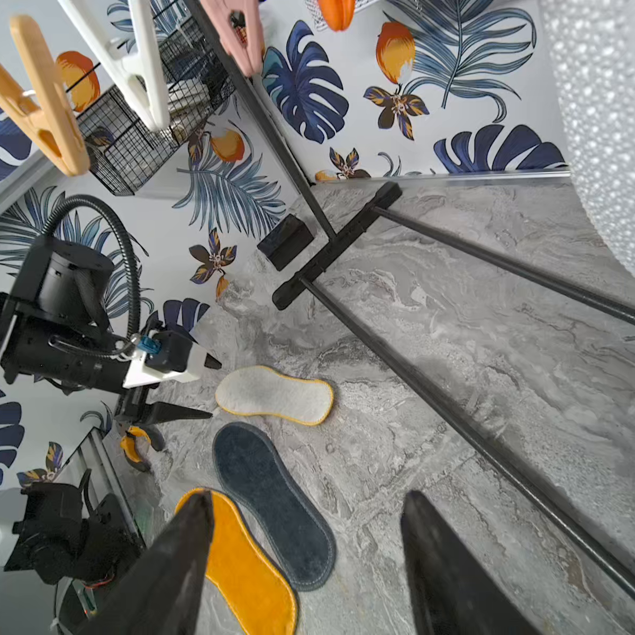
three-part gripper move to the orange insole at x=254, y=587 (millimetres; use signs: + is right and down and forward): -60, +338, +158
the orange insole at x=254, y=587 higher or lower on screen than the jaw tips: lower
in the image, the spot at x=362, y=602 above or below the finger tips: below
